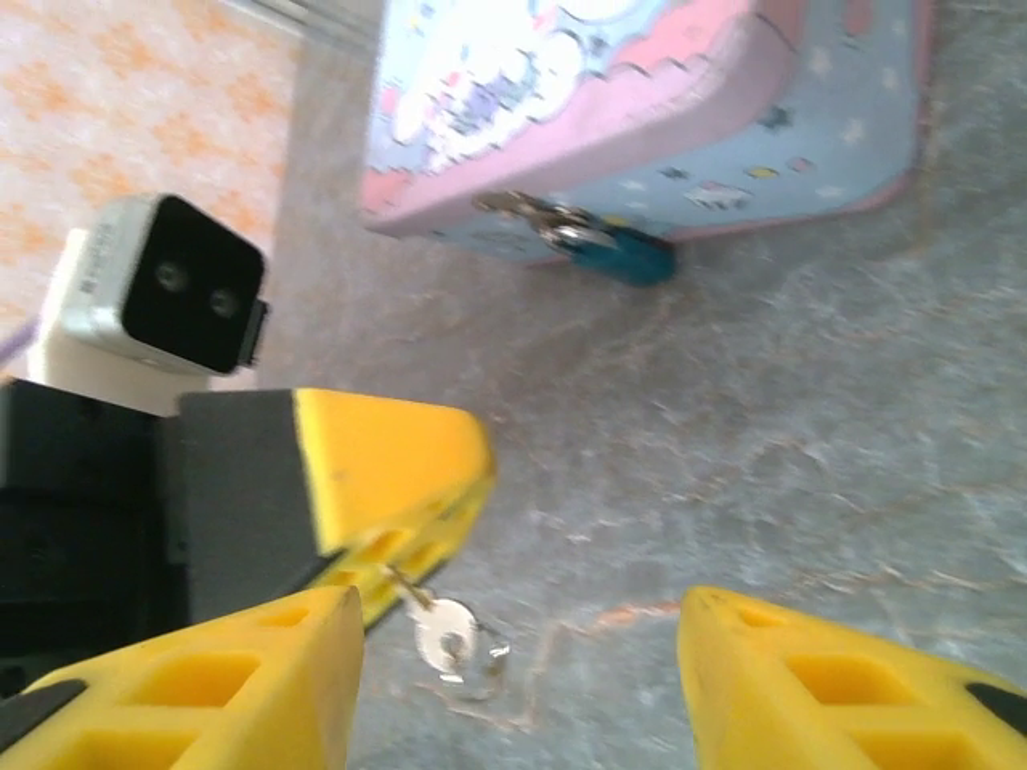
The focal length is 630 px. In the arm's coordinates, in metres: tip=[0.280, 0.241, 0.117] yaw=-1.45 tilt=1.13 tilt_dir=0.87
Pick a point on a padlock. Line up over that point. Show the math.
Padlock: at (625, 255)
Going straight down, the gripper lands at: (865, 590)
Gap right in the picture ≈ -0.047 m
Gap up in the picture ≈ 0.098 m
Picture right, in the arm's axes = (cos(yaw), sin(yaw)) = (cos(-1.45), sin(-1.45)) = (0.121, -0.993)
Picture up, in the arm's axes = (-sin(yaw), cos(yaw)) = (0.993, 0.121)
Move = gap right × picture right + gap up × picture up = -0.047 × (0.121, -0.993) + 0.098 × (0.993, 0.121) = (0.092, 0.059) m
Target = tip + move = (0.280, 0.241) + (0.092, 0.059) = (0.372, 0.300) m
Distance to move = √(0.092² + 0.059²) = 0.109 m
Lined up to begin with (within 0.02 m)? 0.109 ≥ 0.02, so no
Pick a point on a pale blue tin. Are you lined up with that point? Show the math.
Pale blue tin: at (674, 113)
Going straight down, the gripper lands at: (865, 590)
Gap right in the picture ≈ 0.017 m, after correcting for the viewing angle (in raw pixels, the point is left of the landing spot)
Gap up in the picture ≈ 0.088 m
Picture right, in the arm's axes = (cos(yaw), sin(yaw)) = (cos(-1.45), sin(-1.45)) = (0.121, -0.993)
Picture up, in the arm's axes = (-sin(yaw), cos(yaw)) = (0.993, 0.121)
Move = gap right × picture right + gap up × picture up = 0.017 × (0.121, -0.993) + 0.088 × (0.993, 0.121) = (0.089, -0.006) m
Target = tip + move = (0.280, 0.241) + (0.089, -0.006) = (0.369, 0.235) m
Distance to move = √(0.089² + (-0.006)²) = 0.089 m
Lined up (within 0.02 m)? 0.089 ≥ 0.02, so no
